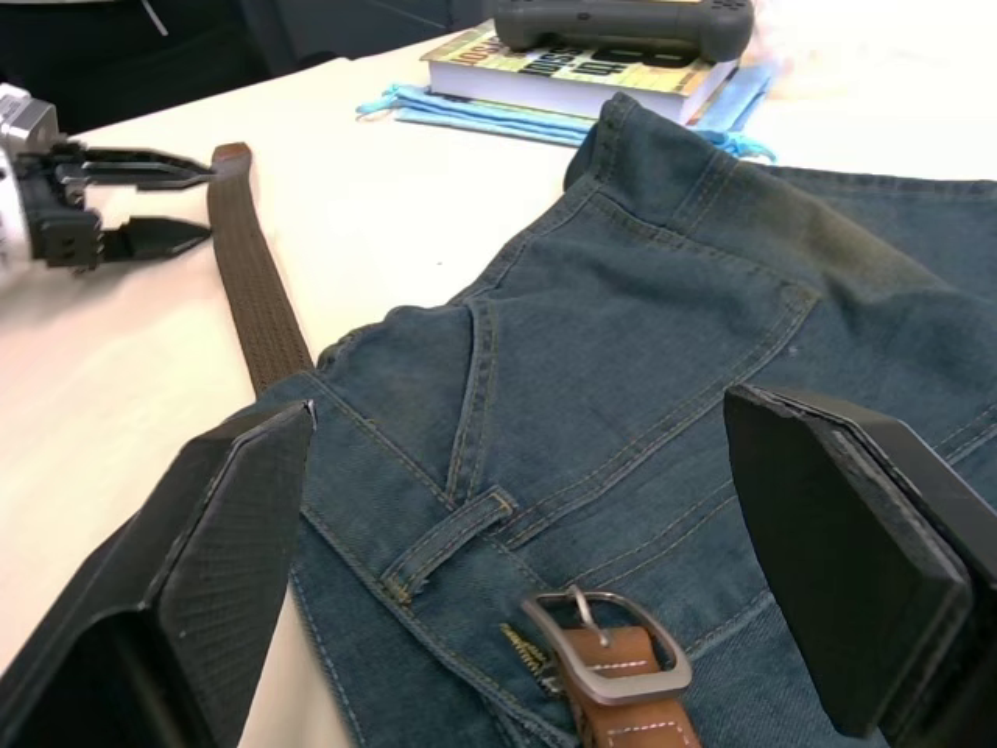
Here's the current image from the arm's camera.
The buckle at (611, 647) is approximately 4.0 cm in width.
